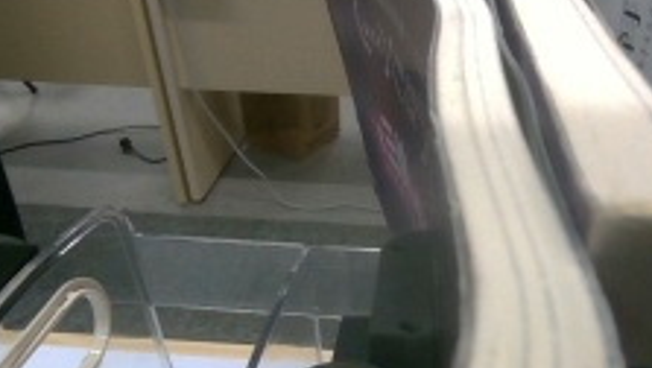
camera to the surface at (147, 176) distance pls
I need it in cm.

191.6 centimetres

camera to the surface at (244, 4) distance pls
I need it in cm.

147.9 centimetres

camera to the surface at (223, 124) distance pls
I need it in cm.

186.3 centimetres

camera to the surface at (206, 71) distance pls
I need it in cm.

159.5 centimetres

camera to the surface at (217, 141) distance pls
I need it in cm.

185.9 centimetres

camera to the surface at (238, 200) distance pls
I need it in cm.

178.1 centimetres

